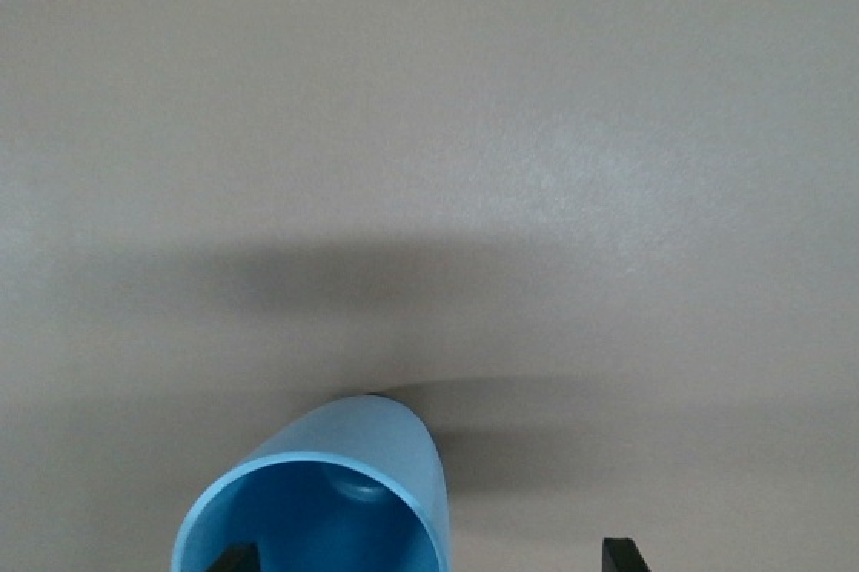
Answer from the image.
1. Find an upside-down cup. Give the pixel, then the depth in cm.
I can't spot any upside-down cup.
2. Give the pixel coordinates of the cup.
x=321, y=555
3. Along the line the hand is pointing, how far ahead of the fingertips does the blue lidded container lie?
This photo doesn't show any blue lidded container.
